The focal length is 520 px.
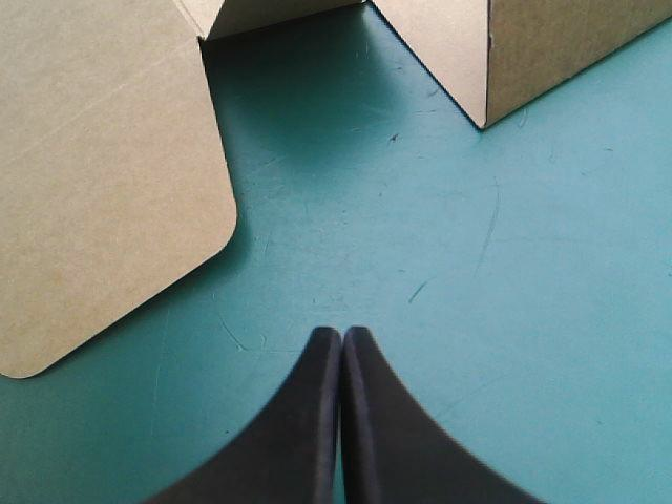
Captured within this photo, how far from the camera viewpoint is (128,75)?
27.0 cm

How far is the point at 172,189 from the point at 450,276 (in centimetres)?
13.5

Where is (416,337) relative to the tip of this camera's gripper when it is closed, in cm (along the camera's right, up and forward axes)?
(3.3, -1.5, 9.8)

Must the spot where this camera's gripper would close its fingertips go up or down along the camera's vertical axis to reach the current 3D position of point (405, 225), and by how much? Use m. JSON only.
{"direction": "up", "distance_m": 0.033}

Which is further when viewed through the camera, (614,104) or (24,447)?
(614,104)

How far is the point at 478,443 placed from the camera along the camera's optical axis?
20.5 cm

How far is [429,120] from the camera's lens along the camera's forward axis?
0.847ft

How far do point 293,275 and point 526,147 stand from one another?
0.418ft

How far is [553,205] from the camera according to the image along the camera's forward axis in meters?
0.240

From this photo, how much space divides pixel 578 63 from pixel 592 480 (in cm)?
19.0

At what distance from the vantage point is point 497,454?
0.203 m

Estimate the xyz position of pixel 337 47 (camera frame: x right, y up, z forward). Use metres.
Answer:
(0.001, 0.095, 0.276)

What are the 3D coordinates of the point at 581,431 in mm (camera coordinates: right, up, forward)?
(96, -80, 205)

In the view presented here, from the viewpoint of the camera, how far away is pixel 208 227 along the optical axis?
0.238m

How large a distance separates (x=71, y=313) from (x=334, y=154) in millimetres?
137

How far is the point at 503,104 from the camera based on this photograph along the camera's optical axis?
253 millimetres

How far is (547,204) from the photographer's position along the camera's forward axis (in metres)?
0.240

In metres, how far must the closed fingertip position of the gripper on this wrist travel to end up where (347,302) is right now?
0.104

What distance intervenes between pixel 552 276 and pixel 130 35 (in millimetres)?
244

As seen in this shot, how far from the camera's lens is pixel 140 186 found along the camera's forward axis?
247 millimetres

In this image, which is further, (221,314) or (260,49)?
(260,49)

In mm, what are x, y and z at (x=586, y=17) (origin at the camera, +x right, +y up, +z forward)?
(117, 98, 243)

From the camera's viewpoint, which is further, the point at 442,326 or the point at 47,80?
the point at 47,80

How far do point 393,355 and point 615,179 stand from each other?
133 mm

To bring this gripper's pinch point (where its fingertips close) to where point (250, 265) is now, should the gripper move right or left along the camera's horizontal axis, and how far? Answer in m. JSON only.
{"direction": "left", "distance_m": 0.039}
